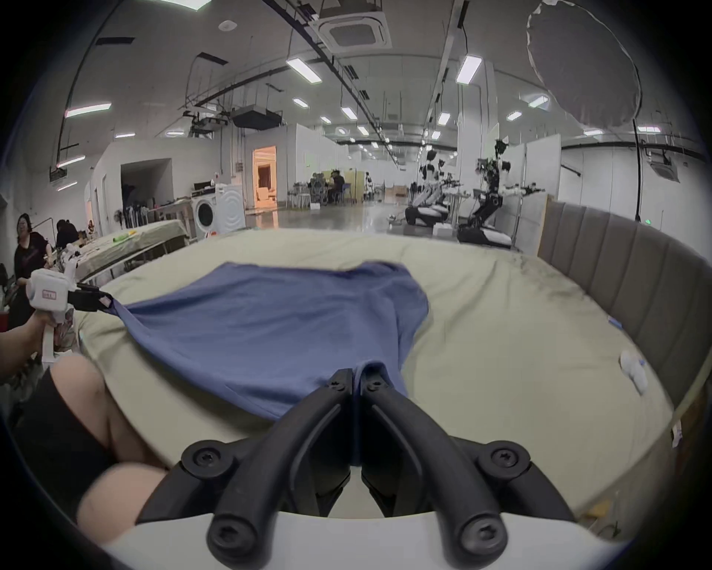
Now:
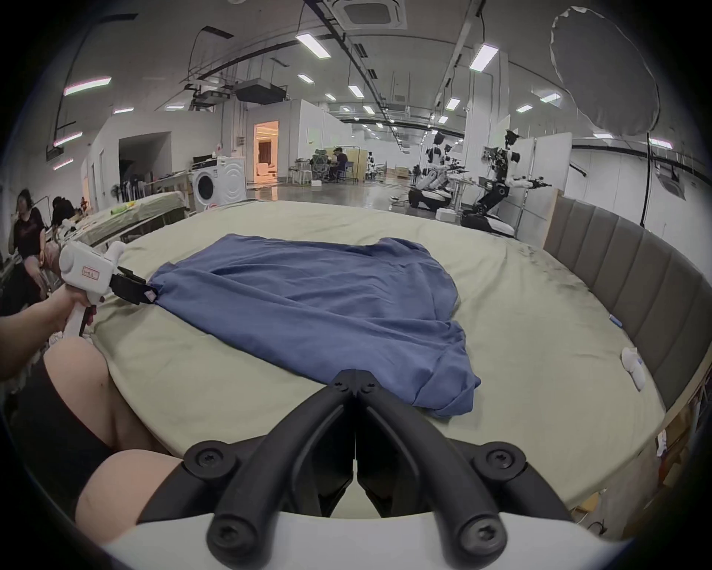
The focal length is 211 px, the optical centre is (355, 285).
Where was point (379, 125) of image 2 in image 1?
[375, 145]
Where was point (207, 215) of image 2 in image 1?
[204, 245]
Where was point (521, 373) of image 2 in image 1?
[491, 389]
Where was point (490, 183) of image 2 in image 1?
[483, 194]
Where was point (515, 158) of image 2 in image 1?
[506, 167]
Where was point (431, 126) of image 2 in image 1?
[425, 142]
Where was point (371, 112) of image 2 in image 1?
[365, 133]
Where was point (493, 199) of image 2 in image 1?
[487, 210]
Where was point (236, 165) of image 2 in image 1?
[234, 192]
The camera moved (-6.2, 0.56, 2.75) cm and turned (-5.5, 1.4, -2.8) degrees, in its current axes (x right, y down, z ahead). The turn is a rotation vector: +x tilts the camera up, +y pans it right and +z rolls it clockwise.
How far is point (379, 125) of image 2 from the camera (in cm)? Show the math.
In image 1: (375, 145)
Lens distortion: too large to triangulate
Depth by eye ~ 640.1 cm
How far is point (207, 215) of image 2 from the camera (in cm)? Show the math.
In image 1: (204, 245)
Lens distortion: too large to triangulate
Depth by eye ~ 87.3 cm
